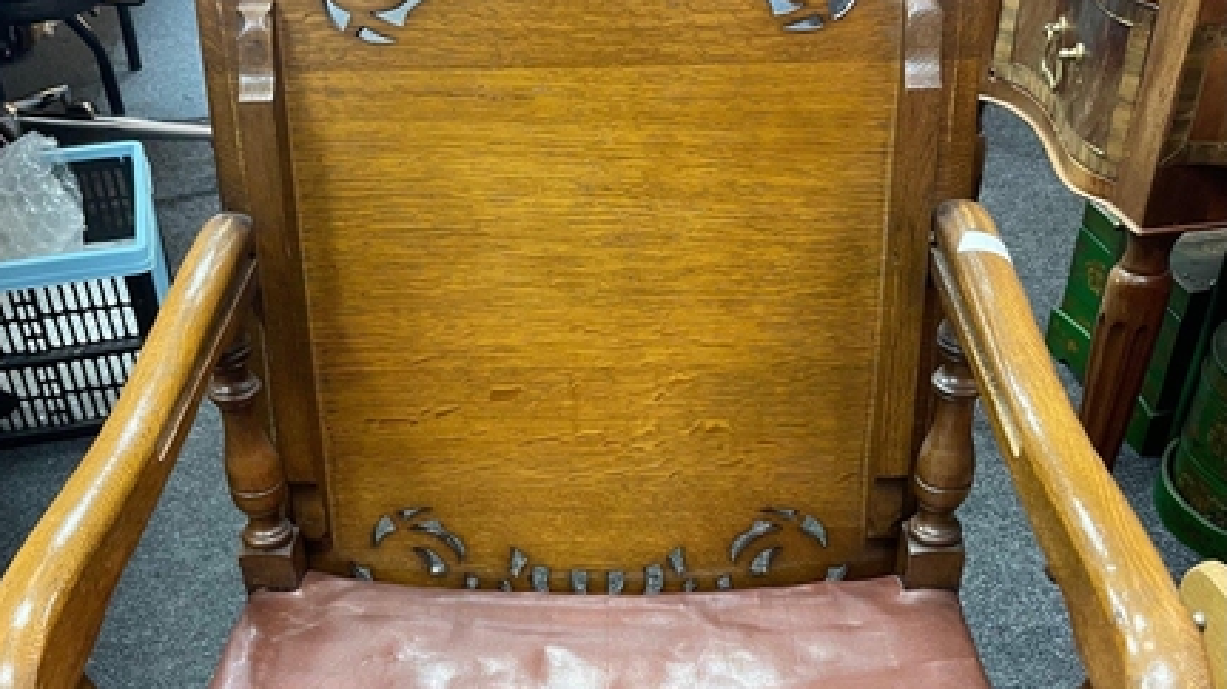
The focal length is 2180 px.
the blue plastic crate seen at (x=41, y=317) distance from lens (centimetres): 219.4
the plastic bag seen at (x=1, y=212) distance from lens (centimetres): 229.2
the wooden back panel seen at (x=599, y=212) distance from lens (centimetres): 143.3
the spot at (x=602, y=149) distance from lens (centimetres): 141.7
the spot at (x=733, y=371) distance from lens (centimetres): 147.3
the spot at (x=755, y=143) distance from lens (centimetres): 141.2
